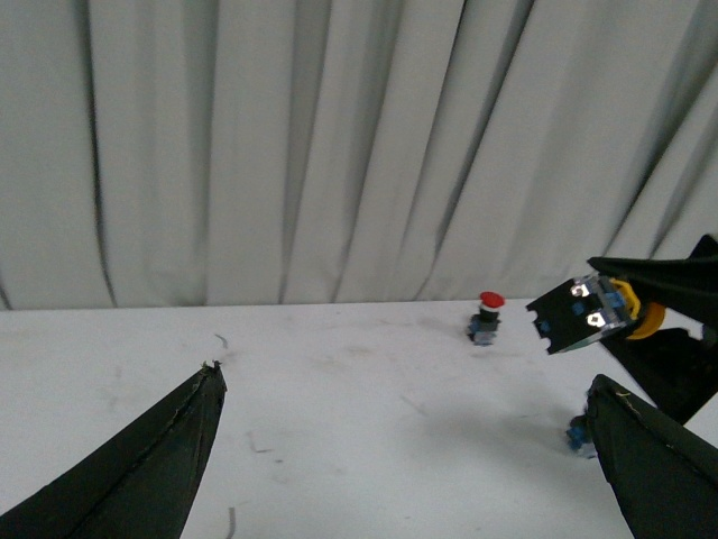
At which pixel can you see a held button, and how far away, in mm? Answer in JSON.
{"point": [589, 313], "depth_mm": 235}
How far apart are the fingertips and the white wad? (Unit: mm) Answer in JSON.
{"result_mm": null}
